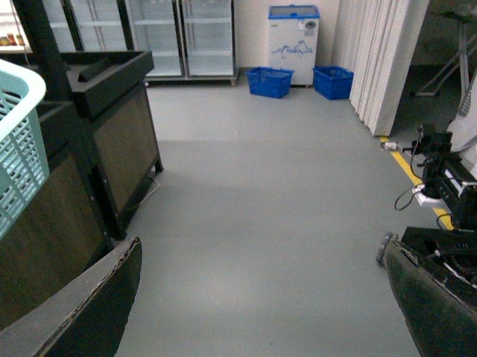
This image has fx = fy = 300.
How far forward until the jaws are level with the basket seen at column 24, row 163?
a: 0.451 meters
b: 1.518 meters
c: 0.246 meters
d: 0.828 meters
c
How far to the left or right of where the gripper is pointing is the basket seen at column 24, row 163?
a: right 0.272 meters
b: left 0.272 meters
b
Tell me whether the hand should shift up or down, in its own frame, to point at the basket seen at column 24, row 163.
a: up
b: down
b
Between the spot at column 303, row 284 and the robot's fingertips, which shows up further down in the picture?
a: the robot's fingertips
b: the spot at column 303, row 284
b
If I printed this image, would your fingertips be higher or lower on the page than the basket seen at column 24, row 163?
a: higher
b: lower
b
